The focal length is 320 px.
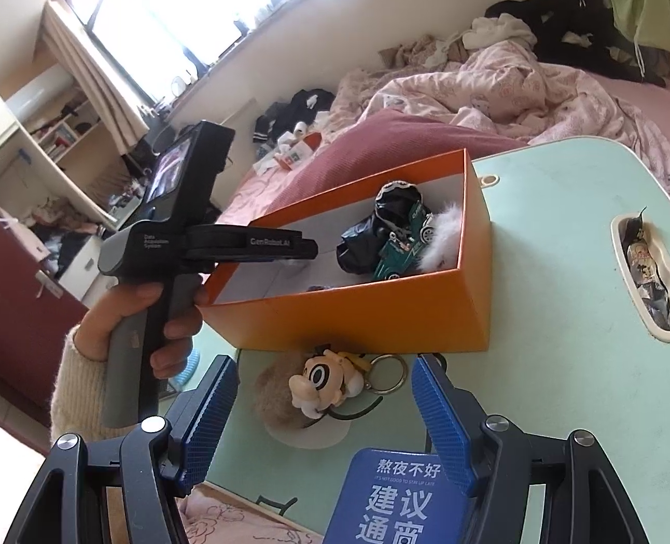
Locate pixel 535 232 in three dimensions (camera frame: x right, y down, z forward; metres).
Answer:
(0.150, -0.030, 0.204)

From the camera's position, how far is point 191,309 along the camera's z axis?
0.204m

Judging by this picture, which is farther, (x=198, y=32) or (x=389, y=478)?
(x=198, y=32)

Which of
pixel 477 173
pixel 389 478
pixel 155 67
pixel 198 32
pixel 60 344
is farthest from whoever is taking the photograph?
pixel 155 67

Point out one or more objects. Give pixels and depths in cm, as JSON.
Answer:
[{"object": "blue tin", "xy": [394, 516], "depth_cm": 10.7}, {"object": "plush cartoon-head keychain", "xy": [319, 384], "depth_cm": 17.3}]

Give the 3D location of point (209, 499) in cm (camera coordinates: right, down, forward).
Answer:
(-9.2, 17.0, 18.1)

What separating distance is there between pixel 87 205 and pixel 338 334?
6.720 ft

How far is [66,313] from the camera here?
122.6 cm

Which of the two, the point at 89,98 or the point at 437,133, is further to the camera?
the point at 89,98

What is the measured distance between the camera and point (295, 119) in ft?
4.306

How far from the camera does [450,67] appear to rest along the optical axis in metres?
0.892

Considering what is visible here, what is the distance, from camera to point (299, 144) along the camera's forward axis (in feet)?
3.889

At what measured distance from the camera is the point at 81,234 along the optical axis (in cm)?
152.4

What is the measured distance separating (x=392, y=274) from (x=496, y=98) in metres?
0.528

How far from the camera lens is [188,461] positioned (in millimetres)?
65

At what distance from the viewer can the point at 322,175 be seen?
43.6cm

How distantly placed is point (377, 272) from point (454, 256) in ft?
0.215

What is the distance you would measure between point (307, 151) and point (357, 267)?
3.434 ft
